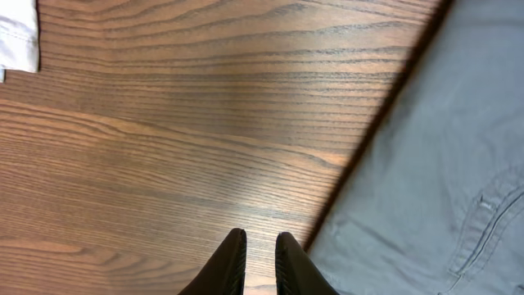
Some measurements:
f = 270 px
In gripper-forward terms, how far away is the paler beige garment seen at <19, 20> from the tips?
=> about 16.7 cm
How far should the fingers shift up or down, in the wrist frame, to be in line with the paler beige garment seen at <19, 20>?
=> 7.1 cm up
How far apart sideways are the gripper tips and the paler beige garment seen at <19, 20>, and in what direction?
=> 19.8 cm left
